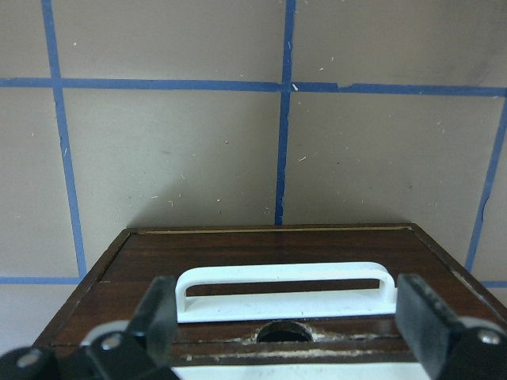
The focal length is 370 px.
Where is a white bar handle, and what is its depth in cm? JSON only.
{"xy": [358, 301], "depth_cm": 28.6}
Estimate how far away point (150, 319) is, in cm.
11.3
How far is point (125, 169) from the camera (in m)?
0.417
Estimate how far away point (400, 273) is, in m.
0.337
